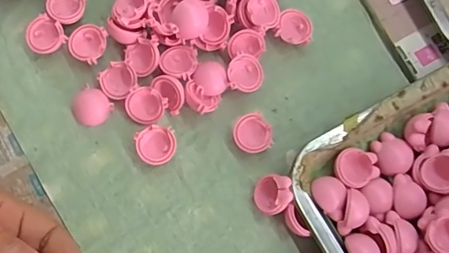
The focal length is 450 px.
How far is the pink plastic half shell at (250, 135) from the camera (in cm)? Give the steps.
Edge pixels: (253, 112), (253, 154)
True size ≈ 3.3 cm
Apparent size = 154 - 112 = 42 px
Depth = focal length * true size / apparent size = 450 * 3.3 / 42 = 35.4 cm
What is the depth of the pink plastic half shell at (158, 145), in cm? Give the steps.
Edge pixels: (134, 145), (177, 145)
True size ≈ 3.3 cm
Apparent size = 177 - 134 = 43 px
Depth = focal length * true size / apparent size = 450 * 3.3 / 43 = 34.5 cm
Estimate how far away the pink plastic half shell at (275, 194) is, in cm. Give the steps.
Edge pixels: (272, 174), (272, 216)
True size ≈ 3.1 cm
Apparent size = 216 - 174 = 42 px
Depth = focal length * true size / apparent size = 450 * 3.1 / 42 = 33.2 cm
